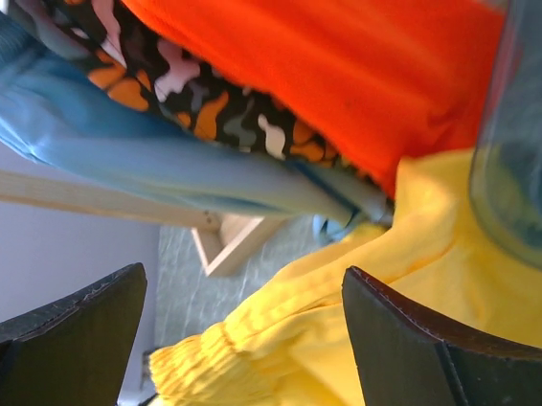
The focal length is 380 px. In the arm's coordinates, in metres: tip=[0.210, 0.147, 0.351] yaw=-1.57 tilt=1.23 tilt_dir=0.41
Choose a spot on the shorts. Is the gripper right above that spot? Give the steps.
Shorts: at (343, 363)
Going straight down, the gripper lands at: (398, 280)
Gap right in the picture ≈ -0.010 m
Gap up in the picture ≈ -0.044 m
Picture right, in the arm's axes = (cos(yaw), sin(yaw)) = (cos(-1.57), sin(-1.57)) = (0.001, -1.000)
Picture up, in the arm's axes = (-sin(yaw), cos(yaw)) = (1.000, 0.001)
Move = gap right × picture right + gap up × picture up = -0.010 × (0.001, -1.000) + (-0.044) × (1.000, 0.001) = (-0.044, 0.010) m
Target = tip + move = (0.210, 0.147) + (-0.044, 0.010) = (0.166, 0.157) m
Length of the move = √((-0.044)² + 0.010²) = 0.045 m
Lined up (within 0.02 m)? 0.045 ≥ 0.02, so no
